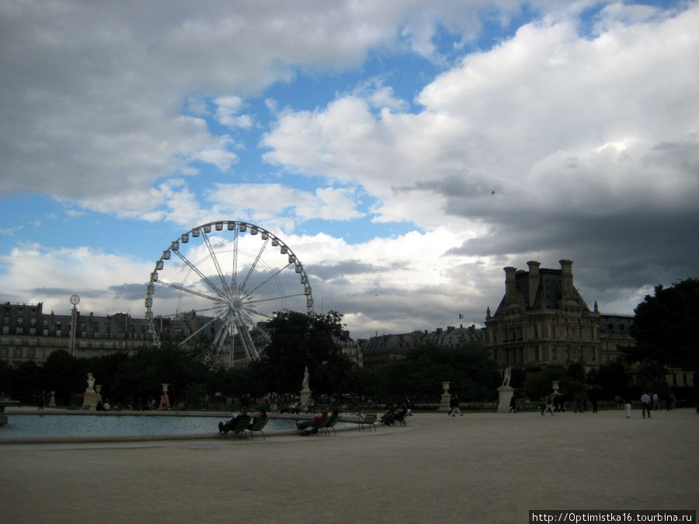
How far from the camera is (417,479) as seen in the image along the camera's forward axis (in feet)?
38.4

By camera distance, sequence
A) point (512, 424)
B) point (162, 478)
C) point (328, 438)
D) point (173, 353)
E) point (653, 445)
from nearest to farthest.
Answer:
1. point (162, 478)
2. point (653, 445)
3. point (328, 438)
4. point (512, 424)
5. point (173, 353)

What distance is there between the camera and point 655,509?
8867 mm

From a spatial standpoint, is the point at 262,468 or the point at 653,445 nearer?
the point at 262,468

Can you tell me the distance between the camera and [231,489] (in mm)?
10703

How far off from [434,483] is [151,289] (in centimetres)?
5374

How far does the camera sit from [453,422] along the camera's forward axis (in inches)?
1194

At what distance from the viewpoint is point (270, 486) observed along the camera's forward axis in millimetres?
10977

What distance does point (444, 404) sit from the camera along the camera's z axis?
45844 millimetres

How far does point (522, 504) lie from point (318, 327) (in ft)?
174

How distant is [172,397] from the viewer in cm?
5981

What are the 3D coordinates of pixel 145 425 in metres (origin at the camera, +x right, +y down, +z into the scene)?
(-8.34, 6.70, 29.69)

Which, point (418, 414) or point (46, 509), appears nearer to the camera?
point (46, 509)

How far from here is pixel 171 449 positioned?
659 inches

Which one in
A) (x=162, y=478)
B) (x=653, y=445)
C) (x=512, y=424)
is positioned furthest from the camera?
(x=512, y=424)

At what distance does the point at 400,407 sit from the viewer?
33531 millimetres

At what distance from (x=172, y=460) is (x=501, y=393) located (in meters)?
31.8

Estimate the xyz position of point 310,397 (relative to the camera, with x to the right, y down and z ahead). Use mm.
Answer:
(-2722, 9431, 50375)

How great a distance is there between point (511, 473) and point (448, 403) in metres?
34.4

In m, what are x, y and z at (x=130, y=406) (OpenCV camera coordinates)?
(-18.58, 12.23, 61.47)

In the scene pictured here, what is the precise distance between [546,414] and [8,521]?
32374mm

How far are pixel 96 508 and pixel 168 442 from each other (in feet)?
30.9

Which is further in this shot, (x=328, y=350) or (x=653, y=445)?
(x=328, y=350)
